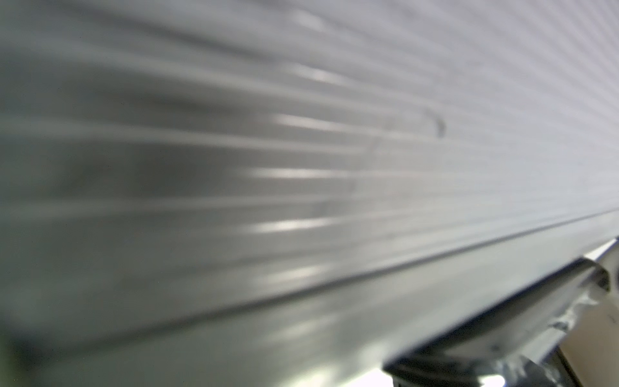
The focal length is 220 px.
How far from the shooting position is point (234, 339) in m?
0.08

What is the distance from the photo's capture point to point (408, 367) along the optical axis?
0.200 feet

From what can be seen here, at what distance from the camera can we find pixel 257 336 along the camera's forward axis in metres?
0.09

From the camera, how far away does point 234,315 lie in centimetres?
8.2

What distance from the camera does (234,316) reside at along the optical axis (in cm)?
8.2

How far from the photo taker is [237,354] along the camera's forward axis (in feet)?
0.24

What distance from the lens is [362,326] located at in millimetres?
118

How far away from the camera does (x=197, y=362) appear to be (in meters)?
0.08
